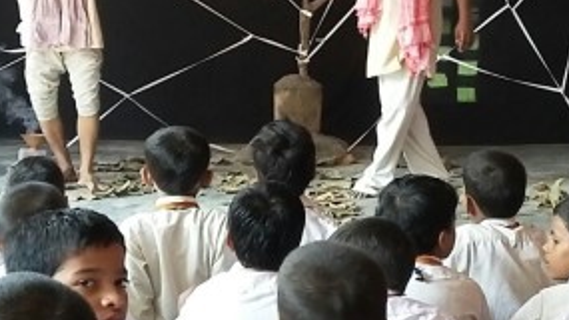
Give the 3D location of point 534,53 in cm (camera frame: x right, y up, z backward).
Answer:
(132, 57, -630)

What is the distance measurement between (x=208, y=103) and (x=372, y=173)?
1732 mm

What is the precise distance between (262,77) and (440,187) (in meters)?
3.93

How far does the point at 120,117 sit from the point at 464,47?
2263 mm

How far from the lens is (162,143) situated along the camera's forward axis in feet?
8.77

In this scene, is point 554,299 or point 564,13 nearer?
point 554,299

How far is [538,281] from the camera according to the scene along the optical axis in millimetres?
2583

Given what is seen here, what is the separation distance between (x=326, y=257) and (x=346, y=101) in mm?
4761

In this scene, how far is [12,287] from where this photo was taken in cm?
136

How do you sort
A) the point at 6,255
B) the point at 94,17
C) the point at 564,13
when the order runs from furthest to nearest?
the point at 564,13 > the point at 94,17 > the point at 6,255

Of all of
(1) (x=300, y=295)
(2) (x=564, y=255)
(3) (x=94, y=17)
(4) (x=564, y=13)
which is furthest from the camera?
(4) (x=564, y=13)

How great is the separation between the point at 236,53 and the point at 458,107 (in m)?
1.21

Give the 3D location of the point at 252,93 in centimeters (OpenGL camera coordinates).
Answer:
(-17, 35, -631)

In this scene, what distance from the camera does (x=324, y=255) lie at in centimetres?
157

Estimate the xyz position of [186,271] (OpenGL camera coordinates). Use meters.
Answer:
(-0.20, -0.23, -2.52)

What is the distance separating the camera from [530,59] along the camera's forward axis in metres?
6.31

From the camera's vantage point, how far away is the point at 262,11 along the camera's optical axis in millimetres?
6236

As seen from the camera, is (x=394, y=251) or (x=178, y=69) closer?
(x=394, y=251)

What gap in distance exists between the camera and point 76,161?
221 inches

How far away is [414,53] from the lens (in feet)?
15.5

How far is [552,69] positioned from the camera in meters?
6.32

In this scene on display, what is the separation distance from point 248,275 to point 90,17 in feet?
9.69

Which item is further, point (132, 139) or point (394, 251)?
point (132, 139)
